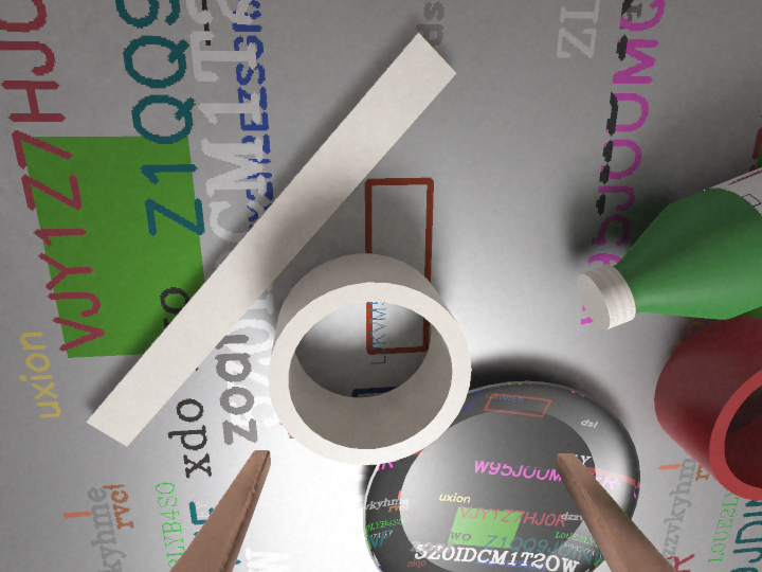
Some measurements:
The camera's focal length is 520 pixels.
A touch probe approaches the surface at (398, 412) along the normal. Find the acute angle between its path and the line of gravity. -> 90 deg
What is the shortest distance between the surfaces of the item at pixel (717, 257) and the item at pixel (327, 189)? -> 11.1 cm
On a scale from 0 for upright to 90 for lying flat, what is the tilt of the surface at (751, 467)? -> 0 deg
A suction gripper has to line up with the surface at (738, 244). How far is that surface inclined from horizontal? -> 30 deg
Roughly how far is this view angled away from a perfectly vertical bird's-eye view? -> 20 deg
